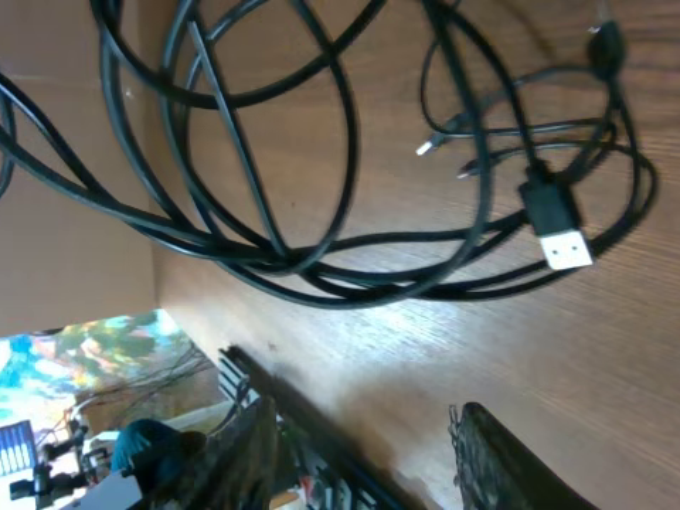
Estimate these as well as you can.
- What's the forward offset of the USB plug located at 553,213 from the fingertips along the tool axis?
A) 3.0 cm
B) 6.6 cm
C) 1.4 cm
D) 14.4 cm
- B
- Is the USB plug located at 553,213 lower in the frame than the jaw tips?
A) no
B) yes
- A
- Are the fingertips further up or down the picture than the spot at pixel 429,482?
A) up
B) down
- A
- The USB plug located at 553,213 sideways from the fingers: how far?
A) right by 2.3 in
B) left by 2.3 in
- A
